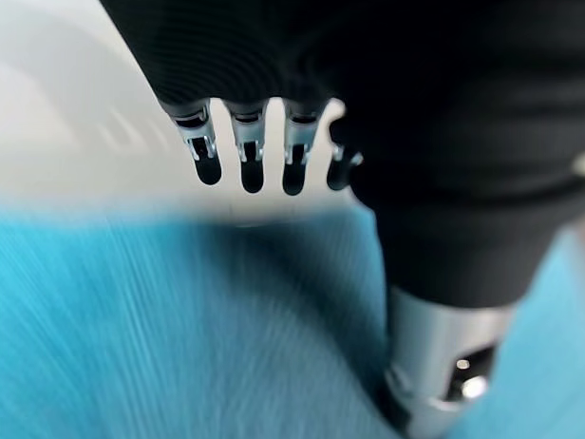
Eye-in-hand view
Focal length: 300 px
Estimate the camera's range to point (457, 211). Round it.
Looks like 6 cm.

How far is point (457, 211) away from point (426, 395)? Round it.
Approximately 5 cm.

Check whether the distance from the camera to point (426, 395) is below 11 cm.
Yes

